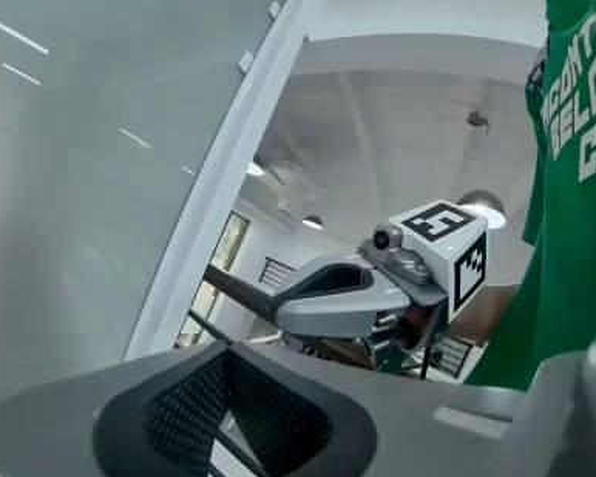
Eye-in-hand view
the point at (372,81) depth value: 102.9 in
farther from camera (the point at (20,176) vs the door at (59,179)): the door at (59,179)
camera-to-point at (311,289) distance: 8.1 in
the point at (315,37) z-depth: 36.9 in
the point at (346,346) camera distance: 26.2 in
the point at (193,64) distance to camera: 21.6 in
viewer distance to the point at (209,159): 27.5 in
